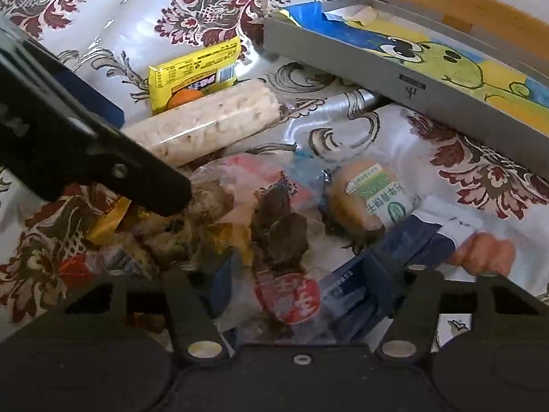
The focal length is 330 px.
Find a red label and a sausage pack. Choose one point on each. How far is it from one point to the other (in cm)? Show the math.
Red label: at (288, 297), depth ~ 13.3 cm
Sausage pack: at (485, 250), depth ~ 18.1 cm
Difference across the image ~ 12.1 cm
Depth difference = 18.1 - 13.3 = 4.8 cm
Straight-line distance = sqrt(difference across the image**2 + depth difference**2) = sqrt(12.1**2 + 4.8**2) = 13.0 cm
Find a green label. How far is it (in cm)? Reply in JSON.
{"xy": [370, 199], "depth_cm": 19.9}
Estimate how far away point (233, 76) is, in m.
0.320
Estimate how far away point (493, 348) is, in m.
0.051
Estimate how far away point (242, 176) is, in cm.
19.3
